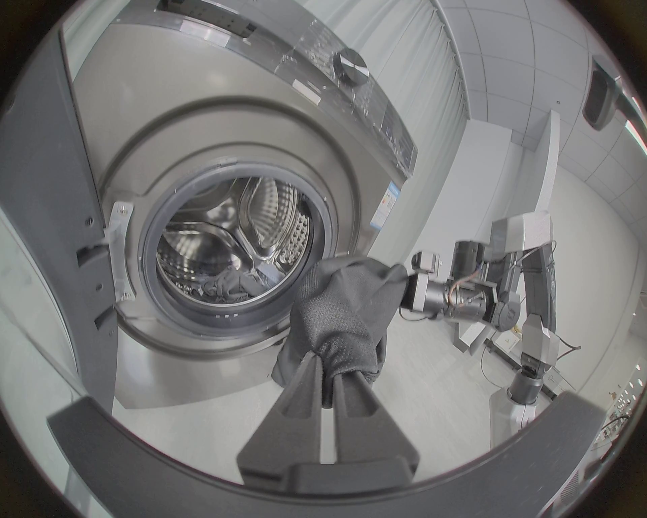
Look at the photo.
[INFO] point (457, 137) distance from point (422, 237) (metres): 1.55
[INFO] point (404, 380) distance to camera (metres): 0.76
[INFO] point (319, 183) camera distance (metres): 0.27
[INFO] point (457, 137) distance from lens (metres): 1.74
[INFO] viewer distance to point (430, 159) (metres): 1.49
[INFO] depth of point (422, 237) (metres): 2.30
